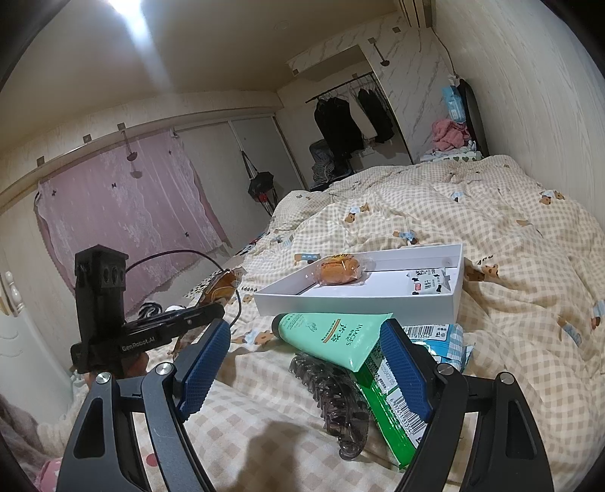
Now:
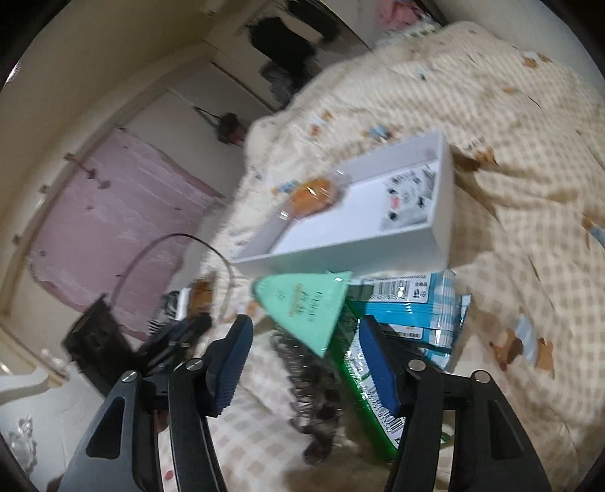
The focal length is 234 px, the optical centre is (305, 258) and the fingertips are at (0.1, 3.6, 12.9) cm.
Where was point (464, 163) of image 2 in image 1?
[472, 275]
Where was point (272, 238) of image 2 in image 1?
[296, 289]
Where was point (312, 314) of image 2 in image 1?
[351, 340]
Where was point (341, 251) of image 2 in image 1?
[376, 304]
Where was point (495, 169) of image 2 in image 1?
[495, 281]
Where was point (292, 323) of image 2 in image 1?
[324, 347]
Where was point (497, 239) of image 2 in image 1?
[489, 327]
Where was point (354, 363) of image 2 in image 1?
[381, 382]
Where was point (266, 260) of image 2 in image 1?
[295, 298]
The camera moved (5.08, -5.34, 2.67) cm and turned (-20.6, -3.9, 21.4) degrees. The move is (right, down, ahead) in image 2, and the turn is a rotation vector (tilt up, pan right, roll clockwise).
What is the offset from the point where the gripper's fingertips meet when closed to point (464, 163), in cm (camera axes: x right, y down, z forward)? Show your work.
In image 1: (472, 275)
Lens distortion: too large to triangulate
Depth by eye ≈ 21.1 cm
Right of the camera ≈ 18.8 cm
Down from the camera ≈ -11.2 cm
Offset = (right, down, depth) - fingertips = (18.8, -11.2, 21.1) - (0.1, 3.6, 12.9) = (18.7, -14.8, 8.2) cm
Between the fingers? no
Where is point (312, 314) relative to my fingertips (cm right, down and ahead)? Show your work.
In image 1: (351, 340)
Lens distortion: small
With the camera's turn undone = (351, 340) rotated by (20.6, 3.9, -21.4) degrees = (376, 231)
Disparity in y = 231 - 314 = -83 px
Pixels from centre = 231 - 258 = -27 px
Depth = (focal length × move down - pixels from centre × move ahead) / disparity = (234 × (-5.34) - (-27) × 2.67) / (-83) = (-1249.56 - (-72.09)) / (-83) = -1177.47 / (-83) = 14.2 cm
Right of the camera = (x - centre x) × depth / focal length = (312 - 305) × 14.2 / 234 = 0.4 cm
Down from the camera = (y - centre y) × depth / focal length = (314 - 258) × 14.2 / 234 = 3.4 cm
Offset = (right, down, depth) - fingertips = (0.4, 3.4, 14.2) - (0.1, 3.6, 12.9) = (0.3, -0.2, 1.3) cm
Between the fingers? maybe
